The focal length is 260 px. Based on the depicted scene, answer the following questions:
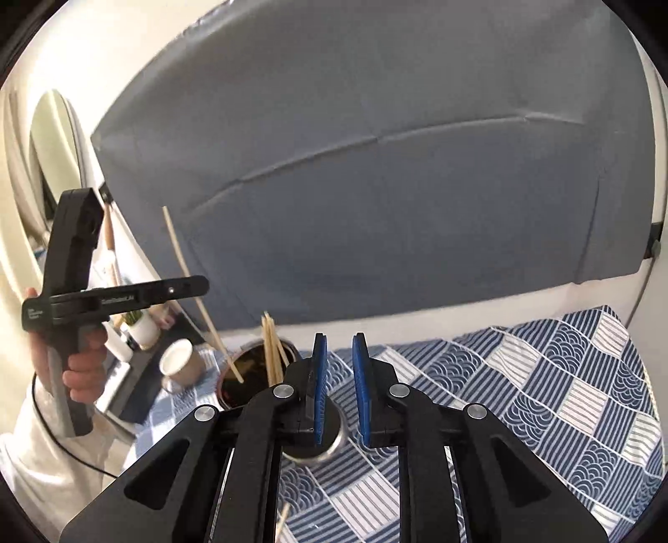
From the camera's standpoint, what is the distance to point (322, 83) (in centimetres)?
25.5

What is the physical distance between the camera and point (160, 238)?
47.0cm

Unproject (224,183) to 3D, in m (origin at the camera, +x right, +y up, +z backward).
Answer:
(-0.173, 0.151, -0.365)

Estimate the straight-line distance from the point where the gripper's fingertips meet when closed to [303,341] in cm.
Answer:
39.8

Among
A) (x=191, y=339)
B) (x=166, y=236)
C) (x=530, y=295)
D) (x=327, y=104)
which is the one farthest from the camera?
(x=191, y=339)

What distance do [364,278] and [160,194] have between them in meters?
0.421

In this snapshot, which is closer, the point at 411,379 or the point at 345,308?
the point at 411,379

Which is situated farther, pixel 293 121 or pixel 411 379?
pixel 411 379

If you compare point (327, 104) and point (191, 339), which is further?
point (191, 339)

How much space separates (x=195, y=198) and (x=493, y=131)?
0.474m

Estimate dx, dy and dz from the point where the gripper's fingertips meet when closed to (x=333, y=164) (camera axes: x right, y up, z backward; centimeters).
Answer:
(0.0, 18.9, -19.2)

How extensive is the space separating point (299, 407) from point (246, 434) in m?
0.021

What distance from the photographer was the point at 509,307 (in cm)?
38.6

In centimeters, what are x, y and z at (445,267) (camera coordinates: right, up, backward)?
(18.1, 1.7, -38.5)

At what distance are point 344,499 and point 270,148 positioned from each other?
0.481m

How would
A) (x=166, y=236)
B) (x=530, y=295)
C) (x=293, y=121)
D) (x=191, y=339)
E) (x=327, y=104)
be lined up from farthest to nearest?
(x=191, y=339) → (x=166, y=236) → (x=530, y=295) → (x=293, y=121) → (x=327, y=104)

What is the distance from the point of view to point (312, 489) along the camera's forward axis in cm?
25.9

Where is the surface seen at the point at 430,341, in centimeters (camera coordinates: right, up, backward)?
(16.5, -10.6, -40.3)

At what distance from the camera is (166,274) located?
1.778ft

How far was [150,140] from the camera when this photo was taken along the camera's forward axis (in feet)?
1.087

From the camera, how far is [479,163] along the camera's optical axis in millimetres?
275

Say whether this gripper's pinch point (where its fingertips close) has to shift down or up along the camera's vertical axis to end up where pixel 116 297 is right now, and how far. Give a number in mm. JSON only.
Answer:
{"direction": "up", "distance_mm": 24}

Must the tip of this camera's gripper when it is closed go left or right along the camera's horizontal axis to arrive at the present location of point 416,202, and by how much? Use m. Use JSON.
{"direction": "right", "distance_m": 0.114}

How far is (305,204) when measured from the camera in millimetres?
365

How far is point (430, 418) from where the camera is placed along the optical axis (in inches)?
2.44

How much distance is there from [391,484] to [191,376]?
1.457 feet

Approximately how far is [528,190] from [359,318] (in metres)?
0.378
